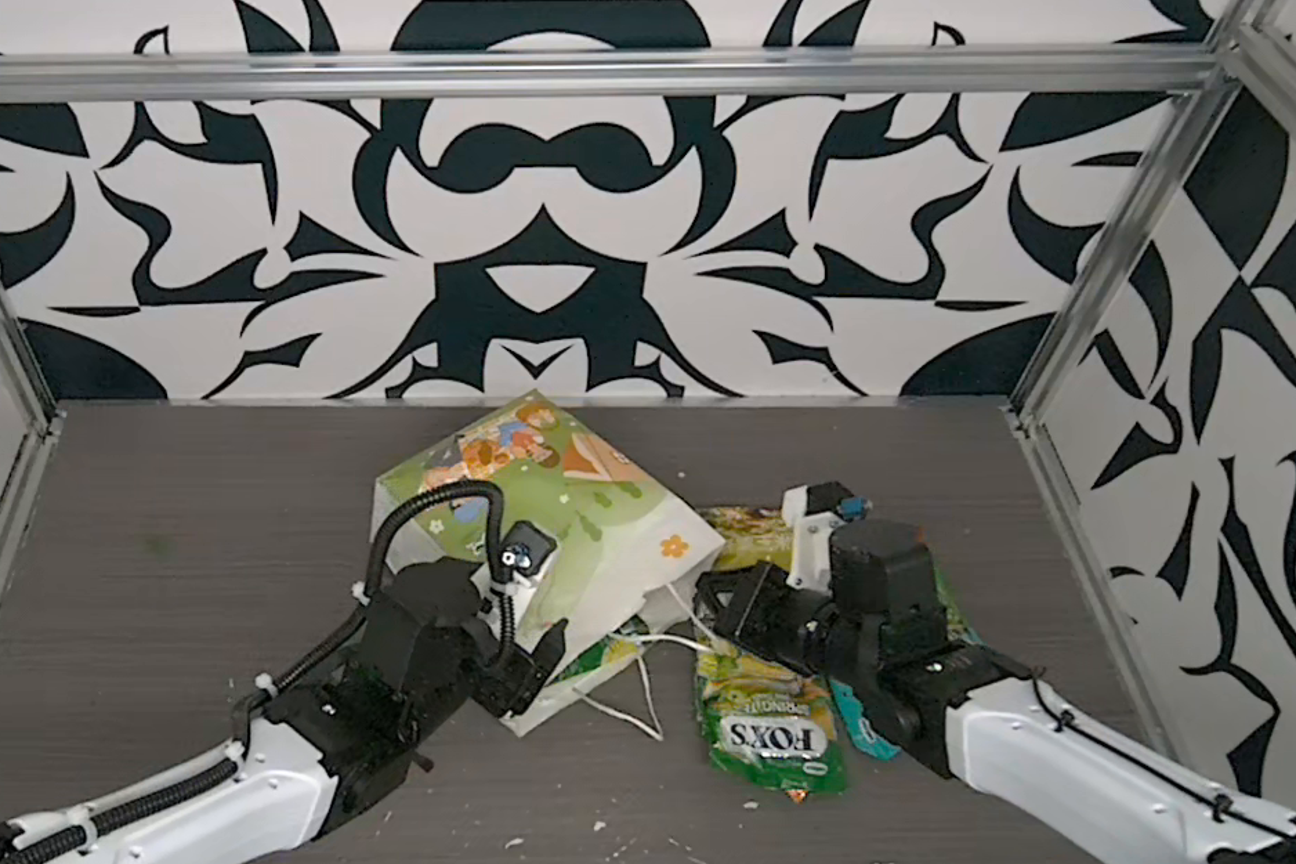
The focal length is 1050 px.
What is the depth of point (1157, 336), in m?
1.059
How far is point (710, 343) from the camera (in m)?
1.214
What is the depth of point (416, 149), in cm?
103.5
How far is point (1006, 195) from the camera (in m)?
1.076
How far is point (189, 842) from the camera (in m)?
0.515
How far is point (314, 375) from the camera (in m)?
1.252
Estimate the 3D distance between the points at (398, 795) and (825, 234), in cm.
72.6
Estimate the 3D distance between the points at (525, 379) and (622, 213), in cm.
24.7
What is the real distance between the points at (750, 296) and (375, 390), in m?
0.453
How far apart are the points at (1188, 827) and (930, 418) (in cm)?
83.0
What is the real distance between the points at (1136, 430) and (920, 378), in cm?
24.0
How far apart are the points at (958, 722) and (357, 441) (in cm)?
80.0
